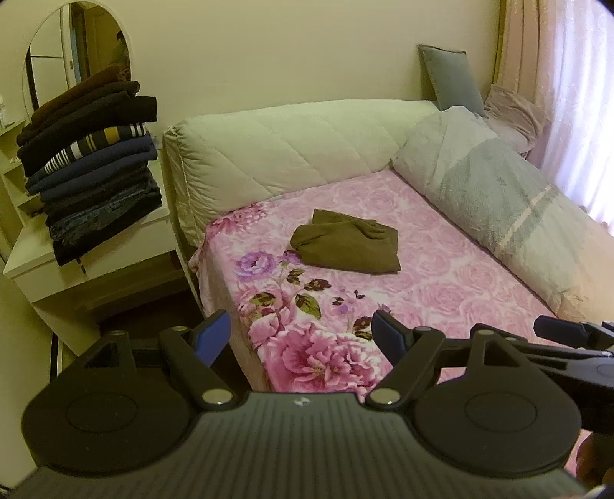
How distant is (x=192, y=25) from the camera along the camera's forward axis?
690 mm

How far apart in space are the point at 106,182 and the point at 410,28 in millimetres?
1444

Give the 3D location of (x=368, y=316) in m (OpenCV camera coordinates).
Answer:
(0.154, 0.156, 0.620)

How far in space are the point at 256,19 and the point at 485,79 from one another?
166.0cm

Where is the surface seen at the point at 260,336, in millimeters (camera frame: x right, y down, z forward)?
(-84, 188, 580)

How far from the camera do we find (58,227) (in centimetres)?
54.0

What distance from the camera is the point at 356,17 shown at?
90.8 centimetres

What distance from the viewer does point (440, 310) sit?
2.020 feet

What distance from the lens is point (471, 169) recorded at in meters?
0.881

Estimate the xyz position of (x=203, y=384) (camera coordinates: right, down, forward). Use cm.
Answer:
(-2.5, 3.6, 6.5)

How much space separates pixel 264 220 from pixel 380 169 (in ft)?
1.875

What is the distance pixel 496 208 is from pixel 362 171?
21.50 inches

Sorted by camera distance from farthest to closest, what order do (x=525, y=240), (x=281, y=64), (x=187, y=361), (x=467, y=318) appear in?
(x=281, y=64)
(x=525, y=240)
(x=467, y=318)
(x=187, y=361)

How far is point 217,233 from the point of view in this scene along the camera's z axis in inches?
33.47

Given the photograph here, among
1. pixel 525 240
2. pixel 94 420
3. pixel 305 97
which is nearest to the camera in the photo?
pixel 94 420

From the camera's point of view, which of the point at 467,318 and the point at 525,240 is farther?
the point at 525,240

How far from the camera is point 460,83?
4.010 feet

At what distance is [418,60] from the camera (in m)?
1.155

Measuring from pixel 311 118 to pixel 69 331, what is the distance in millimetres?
1257

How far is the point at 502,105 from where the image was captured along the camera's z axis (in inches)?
54.95

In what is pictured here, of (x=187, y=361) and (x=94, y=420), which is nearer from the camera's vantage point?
(x=94, y=420)

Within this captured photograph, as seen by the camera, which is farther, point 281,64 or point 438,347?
point 281,64

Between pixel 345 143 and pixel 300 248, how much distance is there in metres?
0.508
